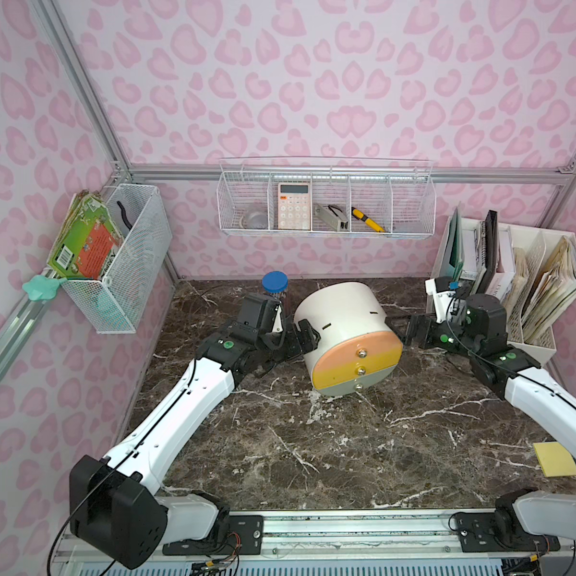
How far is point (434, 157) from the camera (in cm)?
96.2
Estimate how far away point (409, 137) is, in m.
0.922
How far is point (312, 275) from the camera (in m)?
1.252
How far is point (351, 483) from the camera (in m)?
0.818
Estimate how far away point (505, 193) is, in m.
1.040
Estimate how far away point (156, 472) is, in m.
0.426
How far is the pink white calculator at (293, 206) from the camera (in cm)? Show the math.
Actual span ≈ 12.6 cm
Opposite edges: (293, 182), (293, 230)
Apparent span = 230 − 182 = 48 px
Focal length ≈ 360 px
Depth = focal length × actual span ÷ apparent span = 360 × 12.6 ÷ 48 = 94.5 cm
